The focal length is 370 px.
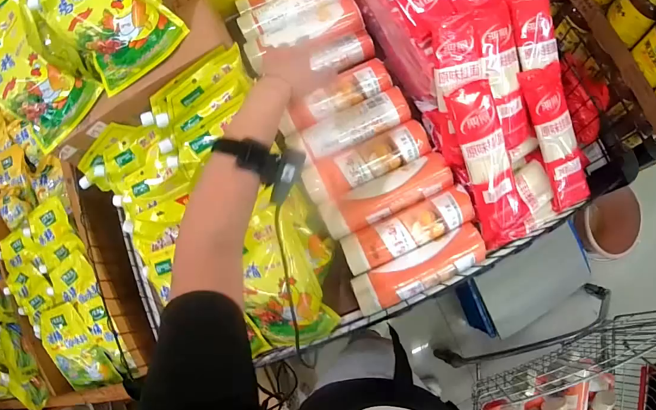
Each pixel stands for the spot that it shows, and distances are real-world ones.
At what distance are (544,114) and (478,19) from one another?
0.689 feet

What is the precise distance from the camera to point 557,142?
0.57 m

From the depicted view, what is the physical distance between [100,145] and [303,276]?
0.44 metres

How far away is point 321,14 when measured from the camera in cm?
65.2

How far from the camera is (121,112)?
531mm

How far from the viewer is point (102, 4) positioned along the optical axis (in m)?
0.41

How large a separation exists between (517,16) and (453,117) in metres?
0.21

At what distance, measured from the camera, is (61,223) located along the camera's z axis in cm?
66.9

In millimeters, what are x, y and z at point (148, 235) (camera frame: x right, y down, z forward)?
(-334, 65, 631)

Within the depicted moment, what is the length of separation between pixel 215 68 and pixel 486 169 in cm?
46.7

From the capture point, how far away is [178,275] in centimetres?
33.8

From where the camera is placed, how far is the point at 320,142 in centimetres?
67.3

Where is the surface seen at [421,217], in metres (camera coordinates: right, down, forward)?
(0.162, 0.023, 0.627)

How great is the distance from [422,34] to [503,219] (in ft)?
1.13

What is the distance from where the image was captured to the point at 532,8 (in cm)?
47.9

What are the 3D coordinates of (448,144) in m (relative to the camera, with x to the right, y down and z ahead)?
(0.202, -0.098, 0.586)

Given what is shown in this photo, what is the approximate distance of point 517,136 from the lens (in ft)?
1.99
